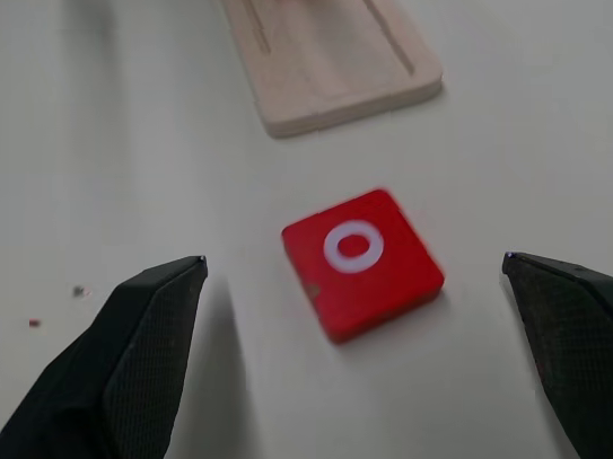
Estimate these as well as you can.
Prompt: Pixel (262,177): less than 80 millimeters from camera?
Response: no

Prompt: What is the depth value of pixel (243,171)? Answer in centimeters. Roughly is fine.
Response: It's 15 centimeters away.

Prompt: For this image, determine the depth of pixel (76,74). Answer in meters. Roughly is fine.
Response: That's 0.18 meters.

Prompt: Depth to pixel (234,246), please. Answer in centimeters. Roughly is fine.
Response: Approximately 13 centimeters.

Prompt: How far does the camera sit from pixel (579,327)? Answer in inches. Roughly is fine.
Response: The depth is 3 inches.

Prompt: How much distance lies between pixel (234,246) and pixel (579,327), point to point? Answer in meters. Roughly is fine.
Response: Approximately 0.09 meters.

